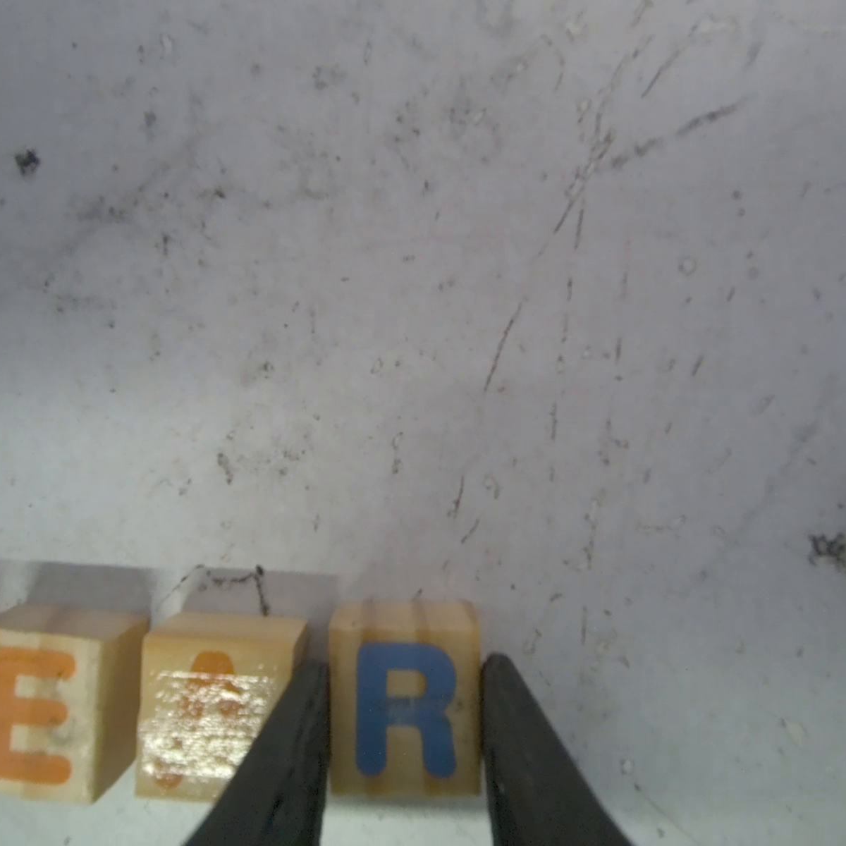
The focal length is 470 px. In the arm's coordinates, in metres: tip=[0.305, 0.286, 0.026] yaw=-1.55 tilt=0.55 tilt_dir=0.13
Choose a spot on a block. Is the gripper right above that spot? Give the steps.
Block: at (208, 704)
Going straight down, the gripper lands at: (402, 685)
Gap right in the picture ~ -0.037 m
Gap up in the picture ~ -0.003 m
Picture right, in the arm's axes = (cos(yaw), sin(yaw)) = (cos(-1.55), sin(-1.55)) = (0.021, -1.000)
Picture up, in the arm's axes = (-sin(yaw), cos(yaw)) = (1.000, 0.021)
Move = gap right * picture right + gap up * picture up = -0.037 * (0.021, -1.000) + (-0.003) * (1.000, 0.021) = (-0.004, 0.037) m
Goal = tip + move = (0.305, 0.286) + (-0.004, 0.037) = (0.301, 0.323) m
Distance to move = sqrt((-0.004)**2 + 0.037**2) = 0.037 m
Lined up (within 0.02 m)? 0.037 >= 0.02, so no
